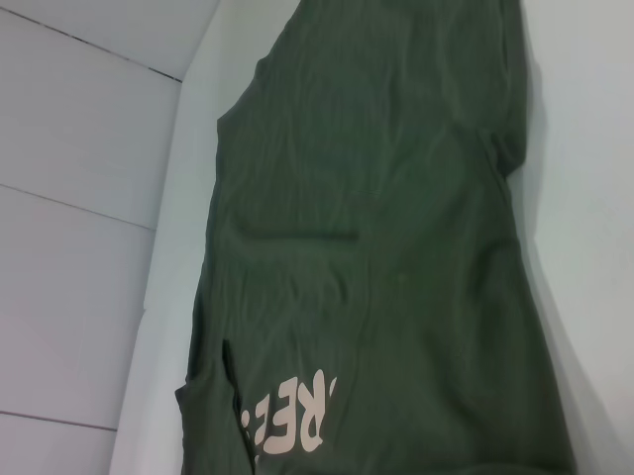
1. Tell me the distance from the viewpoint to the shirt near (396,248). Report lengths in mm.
Approximately 357 millimetres
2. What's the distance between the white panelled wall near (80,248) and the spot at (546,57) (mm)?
Approximately 971 millimetres
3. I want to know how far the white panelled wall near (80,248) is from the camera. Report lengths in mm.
Approximately 1099 millimetres
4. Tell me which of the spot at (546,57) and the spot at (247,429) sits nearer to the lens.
The spot at (546,57)
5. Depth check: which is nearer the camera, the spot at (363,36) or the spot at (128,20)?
The spot at (363,36)
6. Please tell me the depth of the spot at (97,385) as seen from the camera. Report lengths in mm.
Approximately 1005 millimetres
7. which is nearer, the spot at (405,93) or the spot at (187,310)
The spot at (405,93)
